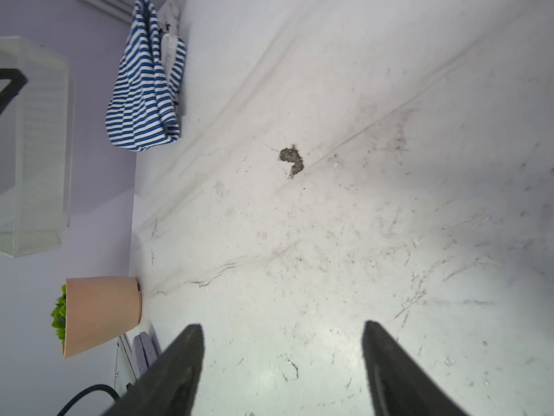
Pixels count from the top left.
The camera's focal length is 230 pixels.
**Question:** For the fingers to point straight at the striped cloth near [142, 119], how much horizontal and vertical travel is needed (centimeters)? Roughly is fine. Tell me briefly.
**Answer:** The move is 22 centimetres to the left and 3 centimetres up.

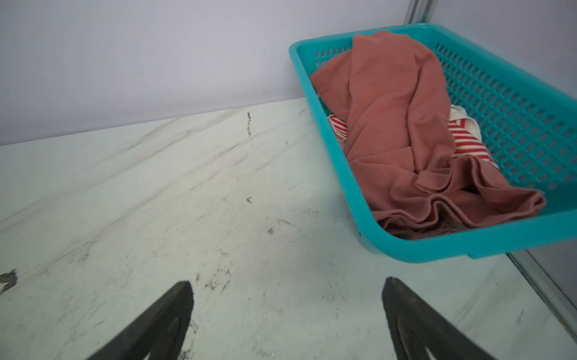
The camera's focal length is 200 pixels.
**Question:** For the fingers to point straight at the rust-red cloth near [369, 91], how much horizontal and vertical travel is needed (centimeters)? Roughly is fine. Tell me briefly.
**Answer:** The move is 13 centimetres to the right and 5 centimetres up.

